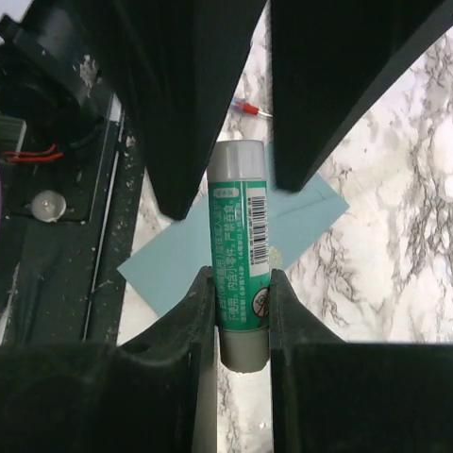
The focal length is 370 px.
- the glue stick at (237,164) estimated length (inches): 3
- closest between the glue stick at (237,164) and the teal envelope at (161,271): glue stick
